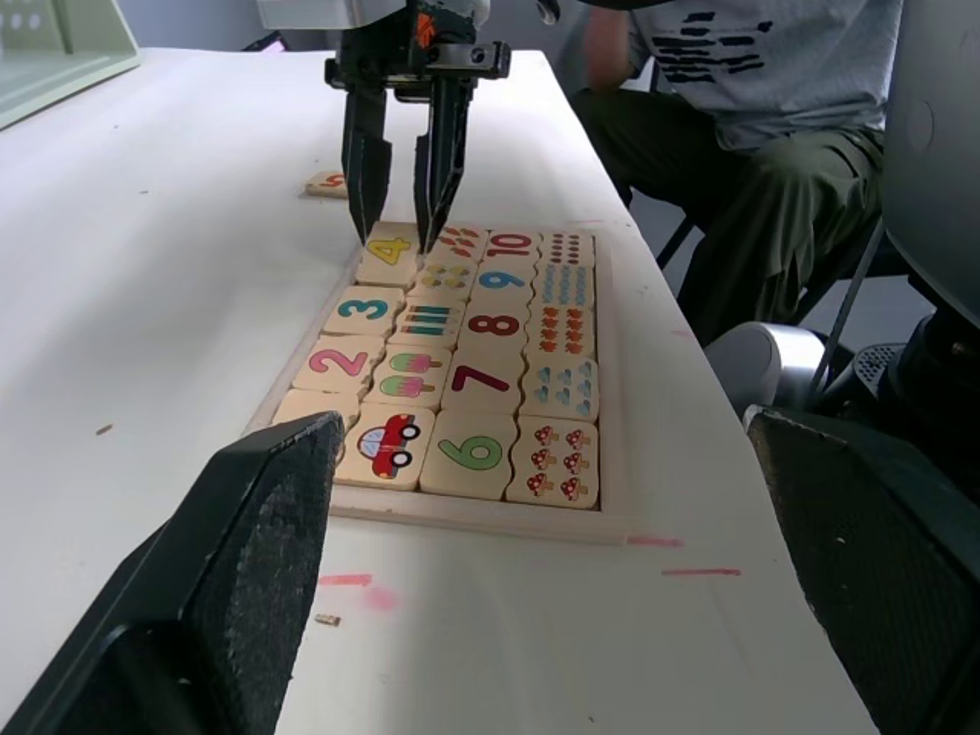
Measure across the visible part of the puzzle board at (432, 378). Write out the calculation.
Actual span ≈ 12.8 cm
Edges: (285, 371), (618, 387)
Span in the image = √((618 − 285)² + (387 − 371)²) = 333 px
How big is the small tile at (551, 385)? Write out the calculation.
Actual span ≈ 2.8 cm
Edges: (522, 382), (598, 391)
Span in the image = √((598 − 522)² + (391 − 382)²) = 77 px
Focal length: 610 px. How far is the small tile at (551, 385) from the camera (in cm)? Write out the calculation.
Depth = focal length × actual span / span in the image = 610 × 2.8 / 77 = 22.2 cm
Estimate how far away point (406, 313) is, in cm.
26.2
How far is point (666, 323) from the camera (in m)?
0.269
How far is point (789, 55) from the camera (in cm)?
91.8
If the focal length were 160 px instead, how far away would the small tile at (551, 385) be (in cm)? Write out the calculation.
Depth = focal length × actual span / span in the image = 160 × 2.8 / 77 = 5.8 cm
